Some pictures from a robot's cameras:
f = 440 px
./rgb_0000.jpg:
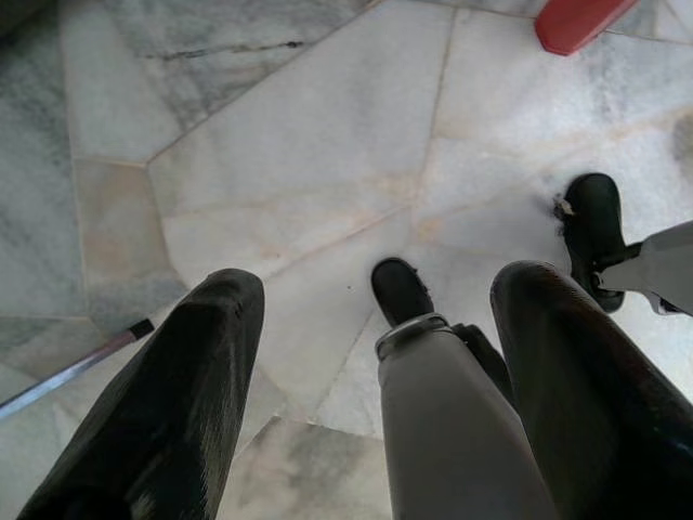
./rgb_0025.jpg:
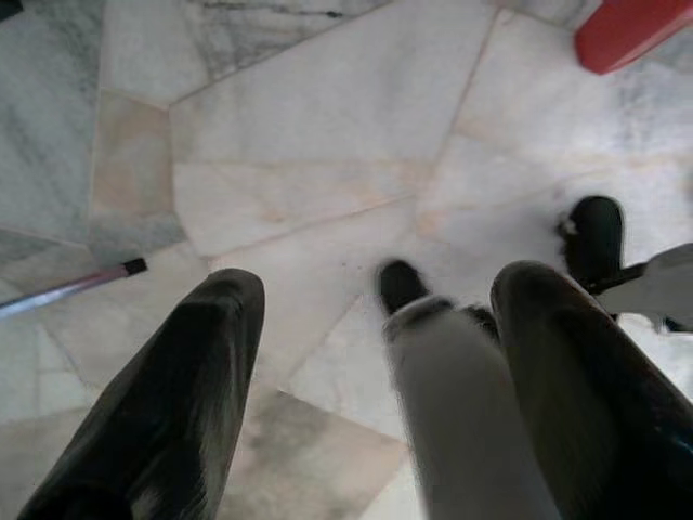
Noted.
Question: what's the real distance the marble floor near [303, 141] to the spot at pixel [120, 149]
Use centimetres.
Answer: 29.1 centimeters.

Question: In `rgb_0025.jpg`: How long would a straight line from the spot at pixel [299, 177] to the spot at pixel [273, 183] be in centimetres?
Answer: 4.1 centimeters.

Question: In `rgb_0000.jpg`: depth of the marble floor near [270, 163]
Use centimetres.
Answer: 63.8 centimeters.

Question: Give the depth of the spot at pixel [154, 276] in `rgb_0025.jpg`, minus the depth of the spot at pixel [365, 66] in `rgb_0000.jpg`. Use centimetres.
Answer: 10.1 centimeters.

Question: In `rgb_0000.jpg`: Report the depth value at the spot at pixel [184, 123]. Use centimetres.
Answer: 64.0 centimeters.

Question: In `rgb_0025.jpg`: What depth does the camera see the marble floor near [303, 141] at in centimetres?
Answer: 64.1 centimeters.

